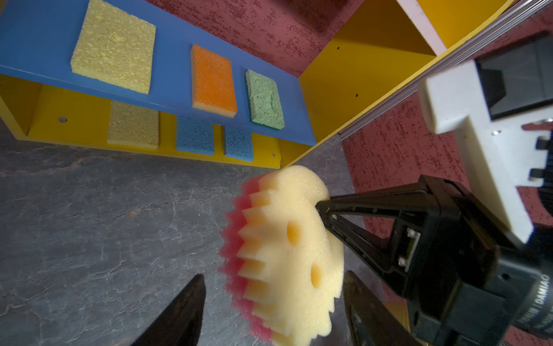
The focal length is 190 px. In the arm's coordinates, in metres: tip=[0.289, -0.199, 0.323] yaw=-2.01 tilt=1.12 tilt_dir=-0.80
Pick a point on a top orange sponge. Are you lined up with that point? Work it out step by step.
Top orange sponge: pixel (214, 97)
Spot straight below the gripper: (269, 282)
Gap right in the picture ≈ -0.015 m
Gap up in the picture ≈ 0.251 m
Picture right, in the arm's axes = (cos(yaw), sin(yaw)) = (cos(-2.01), sin(-2.01)) = (-0.425, -0.905)
Picture up, in the arm's axes = (-sin(yaw), cos(yaw)) = (0.905, -0.425)
Move = gap right × picture right + gap up × picture up = -0.015 × (-0.425, -0.905) + 0.251 × (0.905, -0.425) = (0.234, -0.093) m
Goal = tip + move = (0.289, -0.199) + (0.234, -0.093) = (0.523, -0.292) m
Distance to move = √(0.234² + (-0.093)²) = 0.252 m
Lined up (within 0.02 m)? 0.252 ≥ 0.02, so no
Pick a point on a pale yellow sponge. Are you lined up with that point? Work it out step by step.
Pale yellow sponge: pixel (114, 49)
Spot straight below the gripper: (269, 282)
Gap right in the picture ≈ -0.148 m
Gap up in the picture ≈ 0.250 m
Picture right, in the arm's axes = (cos(yaw), sin(yaw)) = (cos(-2.01), sin(-2.01)) = (-0.425, -0.905)
Picture up, in the arm's axes = (-sin(yaw), cos(yaw)) = (0.905, -0.425)
Move = gap right × picture right + gap up × picture up = -0.148 × (-0.425, -0.905) + 0.250 × (0.905, -0.425) = (0.289, 0.028) m
Goal = tip + move = (0.289, -0.199) + (0.289, 0.028) = (0.578, -0.171) m
Distance to move = √(0.289² + 0.028²) = 0.290 m
Lined up (within 0.02 m)? 0.290 ≥ 0.02, so no
